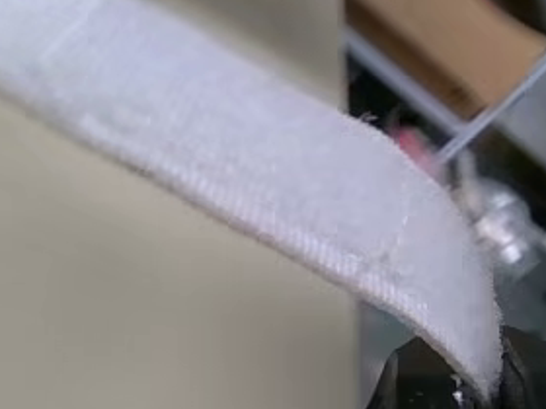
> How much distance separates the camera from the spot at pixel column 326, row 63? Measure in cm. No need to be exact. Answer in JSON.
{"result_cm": 26}
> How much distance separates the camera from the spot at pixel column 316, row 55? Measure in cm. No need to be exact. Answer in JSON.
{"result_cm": 25}
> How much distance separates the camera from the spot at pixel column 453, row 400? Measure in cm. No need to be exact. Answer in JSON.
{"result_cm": 7}
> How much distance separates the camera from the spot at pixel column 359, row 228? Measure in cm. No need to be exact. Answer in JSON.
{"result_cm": 7}
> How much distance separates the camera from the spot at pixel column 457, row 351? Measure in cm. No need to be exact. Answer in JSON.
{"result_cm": 7}
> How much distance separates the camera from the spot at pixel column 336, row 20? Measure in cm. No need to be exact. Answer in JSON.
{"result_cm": 28}
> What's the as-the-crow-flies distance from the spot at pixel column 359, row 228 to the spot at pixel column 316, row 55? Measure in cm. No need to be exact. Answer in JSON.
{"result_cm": 19}
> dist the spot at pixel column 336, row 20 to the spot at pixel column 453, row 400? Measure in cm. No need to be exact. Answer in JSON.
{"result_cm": 23}
